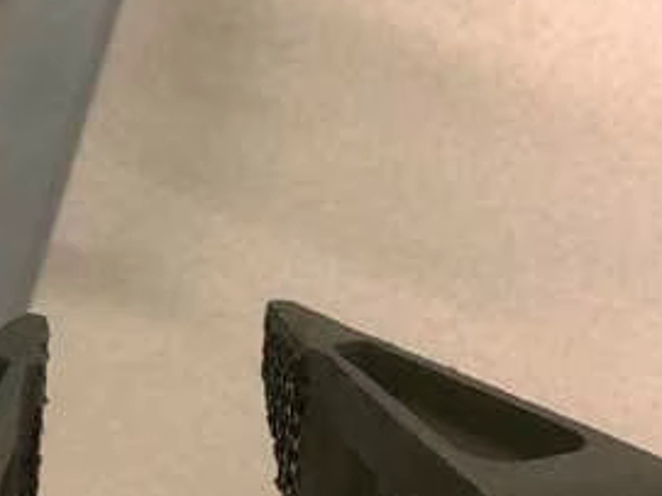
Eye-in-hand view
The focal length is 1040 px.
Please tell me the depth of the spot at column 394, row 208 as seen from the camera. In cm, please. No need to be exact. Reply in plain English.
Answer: Depth: 27 centimeters.
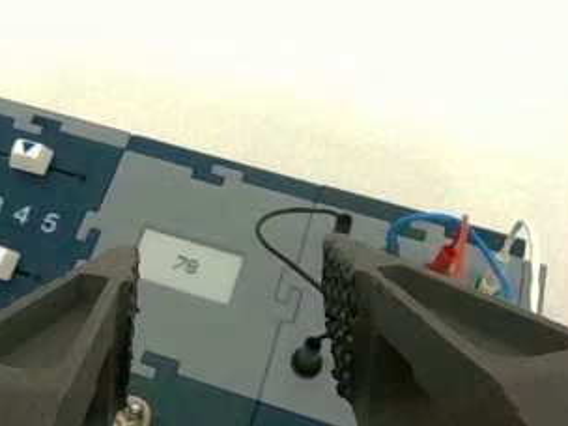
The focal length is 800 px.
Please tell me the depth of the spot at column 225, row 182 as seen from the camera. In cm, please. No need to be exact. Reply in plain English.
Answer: Depth: 39 centimeters.
